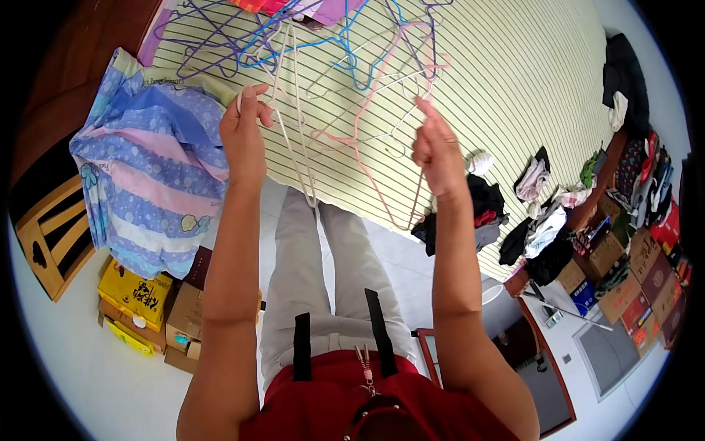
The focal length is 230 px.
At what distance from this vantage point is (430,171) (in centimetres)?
32.4

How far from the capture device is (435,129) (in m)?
0.289

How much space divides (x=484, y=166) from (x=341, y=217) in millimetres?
523

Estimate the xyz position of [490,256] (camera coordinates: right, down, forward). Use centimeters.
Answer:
(72.5, 25.2, 102.0)

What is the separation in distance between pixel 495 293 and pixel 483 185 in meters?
1.729

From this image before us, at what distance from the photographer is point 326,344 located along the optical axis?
0.372m

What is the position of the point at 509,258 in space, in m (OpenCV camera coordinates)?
(0.859, 0.274, 1.000)

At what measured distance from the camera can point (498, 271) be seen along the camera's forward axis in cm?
111.0

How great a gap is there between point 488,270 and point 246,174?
4.286 feet

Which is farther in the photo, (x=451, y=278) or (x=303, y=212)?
(x=303, y=212)

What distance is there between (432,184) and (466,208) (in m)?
0.065

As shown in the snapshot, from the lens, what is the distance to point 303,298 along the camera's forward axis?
1.622 ft

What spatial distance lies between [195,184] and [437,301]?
67.5cm

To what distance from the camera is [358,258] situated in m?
0.629

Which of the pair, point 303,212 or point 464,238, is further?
point 303,212

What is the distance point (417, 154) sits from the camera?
0.328m

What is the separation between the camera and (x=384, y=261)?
1429 millimetres

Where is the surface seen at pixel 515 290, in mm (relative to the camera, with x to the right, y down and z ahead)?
(1051, 532, 1109)

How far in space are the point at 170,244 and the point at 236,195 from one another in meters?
0.493

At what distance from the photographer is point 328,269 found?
667 millimetres
